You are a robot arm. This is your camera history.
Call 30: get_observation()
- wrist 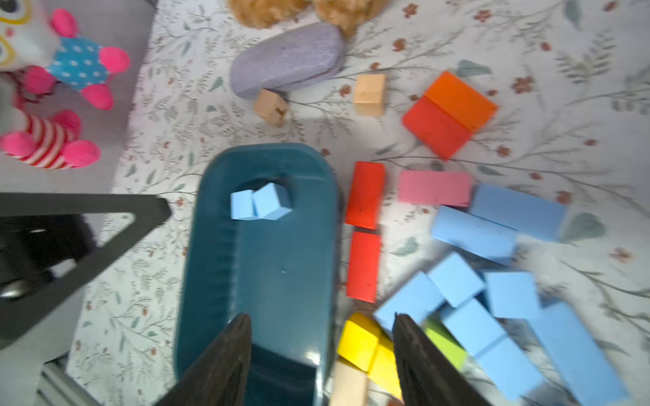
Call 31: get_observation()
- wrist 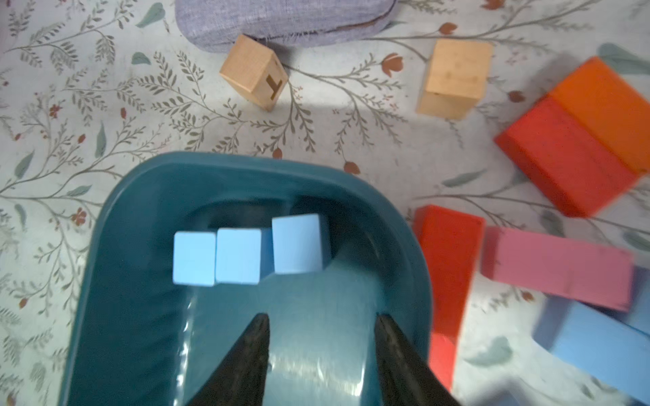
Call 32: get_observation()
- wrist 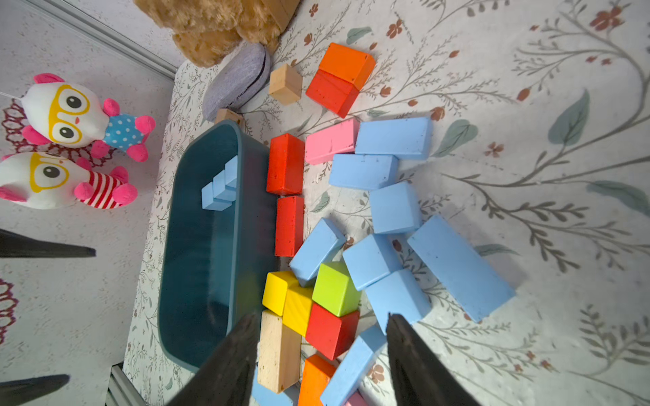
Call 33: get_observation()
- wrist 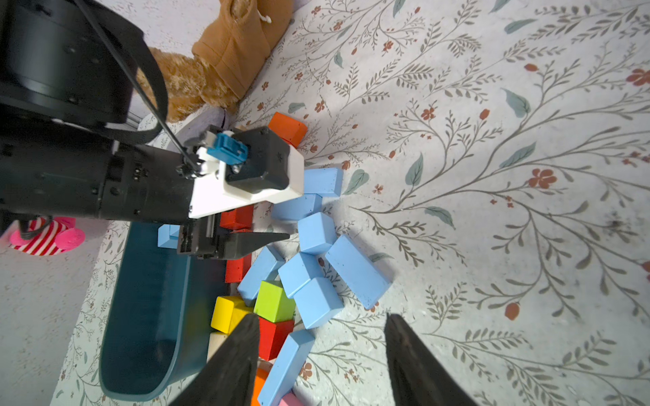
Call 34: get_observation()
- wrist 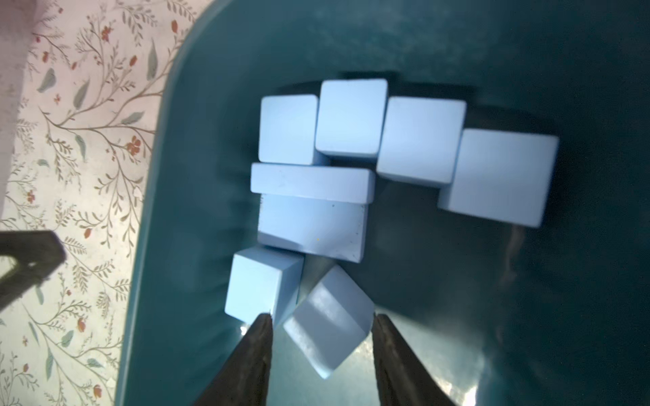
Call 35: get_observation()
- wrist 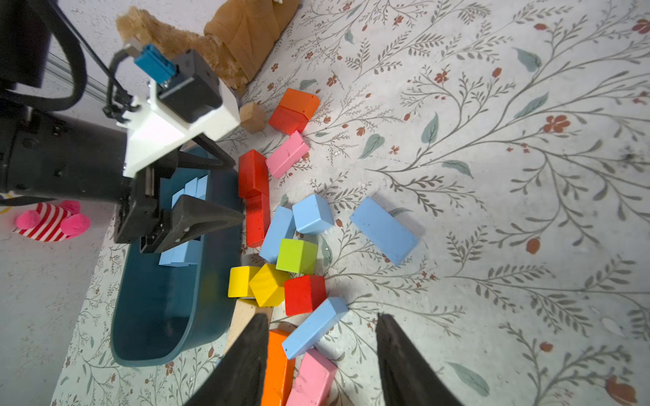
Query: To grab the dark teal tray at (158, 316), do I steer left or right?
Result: left
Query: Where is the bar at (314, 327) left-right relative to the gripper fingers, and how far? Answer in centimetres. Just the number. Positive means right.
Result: -0.9
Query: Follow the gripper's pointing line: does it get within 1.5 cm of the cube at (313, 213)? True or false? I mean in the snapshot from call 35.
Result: false
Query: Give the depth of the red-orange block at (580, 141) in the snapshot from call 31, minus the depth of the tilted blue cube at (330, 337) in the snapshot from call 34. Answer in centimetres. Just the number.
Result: 2.4
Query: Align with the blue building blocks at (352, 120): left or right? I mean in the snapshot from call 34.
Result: right
